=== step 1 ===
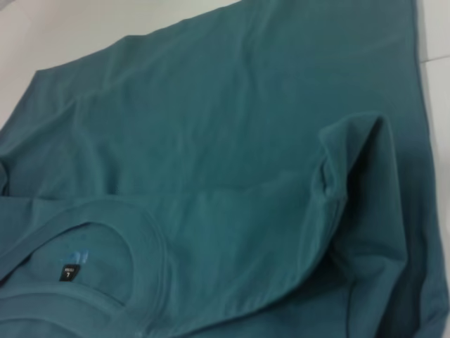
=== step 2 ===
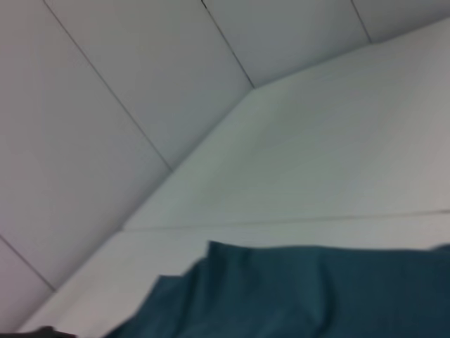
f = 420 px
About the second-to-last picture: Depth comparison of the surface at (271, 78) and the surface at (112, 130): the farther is the surface at (112, 130).
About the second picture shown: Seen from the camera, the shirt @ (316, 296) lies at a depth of 0.424 m.
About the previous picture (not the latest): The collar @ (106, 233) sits 0.345 m from the camera.
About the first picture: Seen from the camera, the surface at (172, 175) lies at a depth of 0.360 m.
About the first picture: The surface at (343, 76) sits 0.345 m from the camera.
